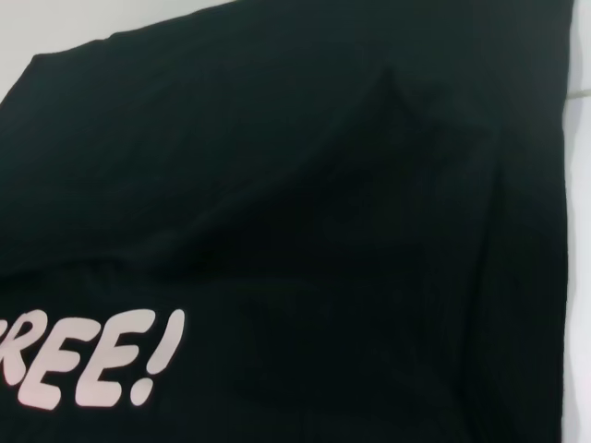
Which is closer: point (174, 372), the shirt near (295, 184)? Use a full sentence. When point (174, 372) and the shirt near (295, 184) are compared by distance to the camera, the closer is point (174, 372).
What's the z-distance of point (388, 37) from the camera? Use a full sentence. The distance from the camera to point (388, 37) comes out to 38.2 cm.
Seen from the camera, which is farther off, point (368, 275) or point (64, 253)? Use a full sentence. For point (368, 275) versus point (64, 253), the deeper object is point (64, 253).
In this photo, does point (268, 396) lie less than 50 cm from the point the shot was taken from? yes
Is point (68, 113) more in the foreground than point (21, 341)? no
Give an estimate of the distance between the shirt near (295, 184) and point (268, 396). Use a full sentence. The Euclidean distance from the shirt near (295, 184) to point (268, 396) measures 12.8 cm.
